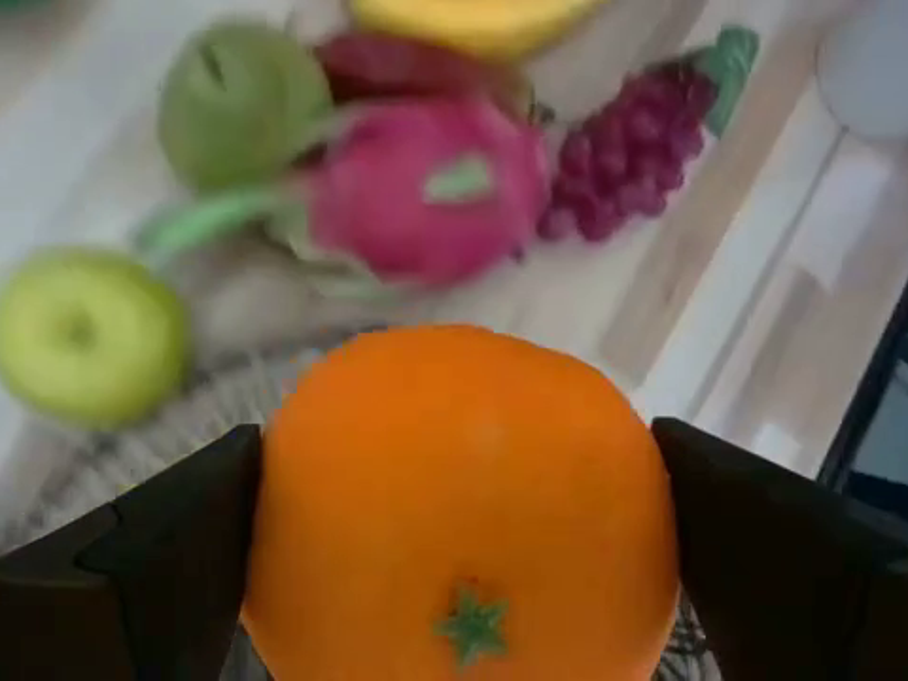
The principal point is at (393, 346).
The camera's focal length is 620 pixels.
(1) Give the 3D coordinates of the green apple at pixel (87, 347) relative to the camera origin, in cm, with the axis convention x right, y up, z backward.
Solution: (-11.4, 0.0, -22.8)
